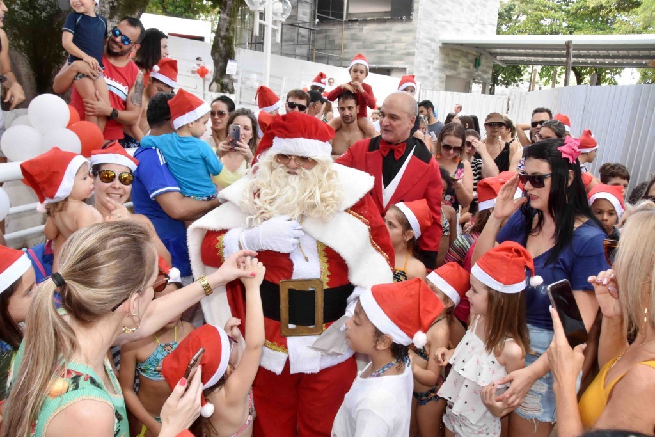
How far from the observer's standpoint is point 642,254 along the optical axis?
1.64 m

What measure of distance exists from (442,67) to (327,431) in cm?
2044

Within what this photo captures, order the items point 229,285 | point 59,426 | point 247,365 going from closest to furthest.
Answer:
point 59,426 < point 247,365 < point 229,285

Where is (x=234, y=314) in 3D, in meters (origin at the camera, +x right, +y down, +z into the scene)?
(-0.52, 0.54, 2.61)

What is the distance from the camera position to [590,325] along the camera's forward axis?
2.37 meters

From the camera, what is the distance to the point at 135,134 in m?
4.61

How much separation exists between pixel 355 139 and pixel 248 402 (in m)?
3.57

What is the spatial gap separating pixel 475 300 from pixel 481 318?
14 centimetres

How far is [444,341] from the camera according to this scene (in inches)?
107

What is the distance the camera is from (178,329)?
2.65 meters

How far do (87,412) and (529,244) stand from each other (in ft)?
7.69

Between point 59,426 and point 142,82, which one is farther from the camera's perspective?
point 142,82

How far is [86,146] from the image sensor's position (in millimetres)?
3533

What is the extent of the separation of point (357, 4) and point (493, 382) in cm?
2186

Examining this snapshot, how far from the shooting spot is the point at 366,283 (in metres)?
2.42

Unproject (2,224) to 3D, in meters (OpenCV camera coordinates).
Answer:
(-2.33, 0.05, 3.35)

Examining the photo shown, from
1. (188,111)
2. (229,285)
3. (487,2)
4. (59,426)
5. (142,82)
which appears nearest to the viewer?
(59,426)

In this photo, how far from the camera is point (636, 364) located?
145 centimetres

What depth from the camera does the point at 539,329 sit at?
2506 mm

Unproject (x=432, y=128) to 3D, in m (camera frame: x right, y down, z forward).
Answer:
(1.71, -1.47, 7.66)

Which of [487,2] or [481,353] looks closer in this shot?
[481,353]

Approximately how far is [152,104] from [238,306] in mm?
1833

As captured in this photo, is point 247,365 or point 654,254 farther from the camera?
point 247,365
